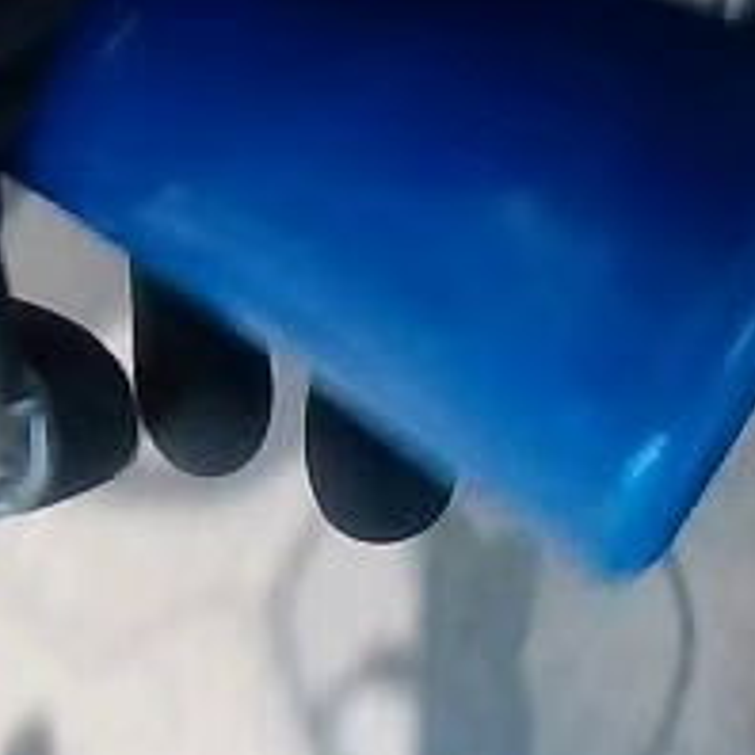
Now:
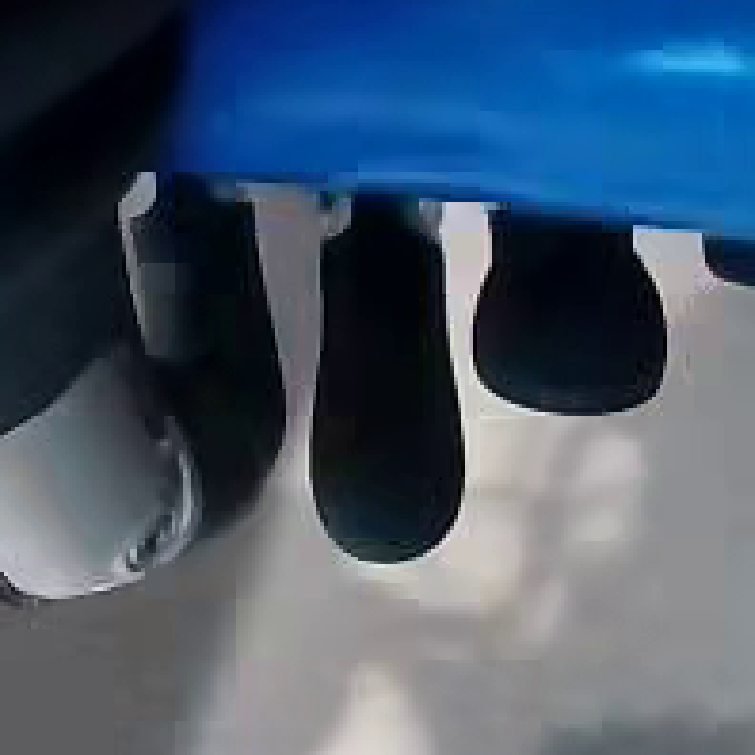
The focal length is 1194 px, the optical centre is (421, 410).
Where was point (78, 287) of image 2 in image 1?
on the gripper
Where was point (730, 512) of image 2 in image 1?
hidden
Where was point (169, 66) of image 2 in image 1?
on the gripper
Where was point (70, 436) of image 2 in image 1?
on the gripper
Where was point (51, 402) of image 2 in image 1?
on the gripper
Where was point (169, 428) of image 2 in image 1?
on the gripper
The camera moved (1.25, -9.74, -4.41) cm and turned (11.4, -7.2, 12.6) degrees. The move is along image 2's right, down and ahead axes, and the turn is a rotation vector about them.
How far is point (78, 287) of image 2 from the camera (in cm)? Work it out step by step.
Match in image 1: it moves with the camera, so can't triangulate
Depth by eye ≈ 8.5 cm
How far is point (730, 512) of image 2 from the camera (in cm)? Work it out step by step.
Match in image 1: hidden, so can't triangulate
Depth by eye ≈ 46.6 cm
